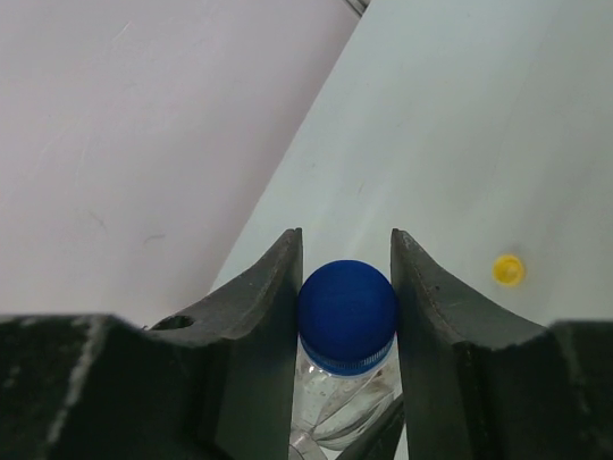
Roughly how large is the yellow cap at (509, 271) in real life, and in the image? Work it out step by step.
Real size ≈ 3.2 cm
Opposite edges: (509, 253), (509, 285)
Size in pixels = 285 - 253 = 32 px
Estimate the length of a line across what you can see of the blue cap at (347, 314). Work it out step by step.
Real size ≈ 3.2 cm
Opposite edges: (347, 260), (347, 375)
Size in pixels = 375 - 260 = 115 px
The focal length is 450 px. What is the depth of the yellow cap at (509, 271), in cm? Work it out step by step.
Distance from the camera = focal length · real size / size in pixels = 450 · 3.2 / 32 = 45.0 cm
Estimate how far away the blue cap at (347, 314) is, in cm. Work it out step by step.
Distance from the camera = focal length · real size / size in pixels = 450 · 3.2 / 115 = 12.5 cm
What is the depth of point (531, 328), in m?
0.071
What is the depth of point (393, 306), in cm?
12.6
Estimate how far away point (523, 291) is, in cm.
42.9
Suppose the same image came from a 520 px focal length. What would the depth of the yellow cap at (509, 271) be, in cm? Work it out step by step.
Distance from the camera = focal length · real size / size in pixels = 520 · 3.2 / 32 = 52.0 cm
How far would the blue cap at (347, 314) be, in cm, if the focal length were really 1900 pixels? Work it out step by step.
Distance from the camera = focal length · real size / size in pixels = 1900 · 3.2 / 115 = 52.9 cm
